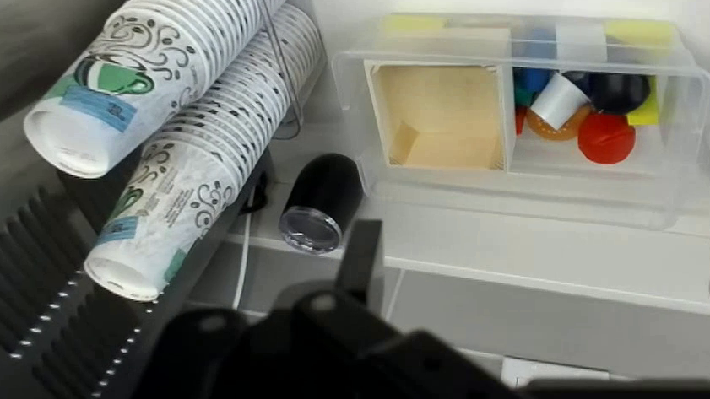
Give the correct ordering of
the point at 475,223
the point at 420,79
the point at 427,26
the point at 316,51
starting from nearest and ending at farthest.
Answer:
1. the point at 427,26
2. the point at 420,79
3. the point at 316,51
4. the point at 475,223

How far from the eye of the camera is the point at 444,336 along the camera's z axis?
774 mm

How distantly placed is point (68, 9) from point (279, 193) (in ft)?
1.294

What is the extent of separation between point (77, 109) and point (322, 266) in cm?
44.2

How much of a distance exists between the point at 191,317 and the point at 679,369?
71.2cm

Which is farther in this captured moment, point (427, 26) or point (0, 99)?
point (427, 26)

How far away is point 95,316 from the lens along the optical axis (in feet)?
1.954

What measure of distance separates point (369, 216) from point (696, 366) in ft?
1.433

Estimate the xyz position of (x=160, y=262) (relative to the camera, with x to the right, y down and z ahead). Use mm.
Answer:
(-149, 49, 508)

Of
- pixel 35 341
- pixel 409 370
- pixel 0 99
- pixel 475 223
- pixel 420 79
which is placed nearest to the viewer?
pixel 409 370

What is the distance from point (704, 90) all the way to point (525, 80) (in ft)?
0.560

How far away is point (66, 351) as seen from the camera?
570mm

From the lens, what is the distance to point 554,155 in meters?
0.714

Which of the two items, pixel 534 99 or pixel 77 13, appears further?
pixel 534 99

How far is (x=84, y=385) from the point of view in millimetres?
597

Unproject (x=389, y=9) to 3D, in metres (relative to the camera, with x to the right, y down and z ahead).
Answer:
(0.036, -0.198, 0.636)

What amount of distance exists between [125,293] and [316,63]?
1.033 feet

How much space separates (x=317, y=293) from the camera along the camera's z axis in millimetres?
119

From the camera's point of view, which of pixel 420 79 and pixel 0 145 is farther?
pixel 420 79

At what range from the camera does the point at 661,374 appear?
2.228ft

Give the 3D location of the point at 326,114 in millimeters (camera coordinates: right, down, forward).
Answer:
(-35, -107, 780)

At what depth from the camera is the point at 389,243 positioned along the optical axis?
838 millimetres

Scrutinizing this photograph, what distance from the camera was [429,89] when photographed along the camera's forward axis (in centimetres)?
64.9
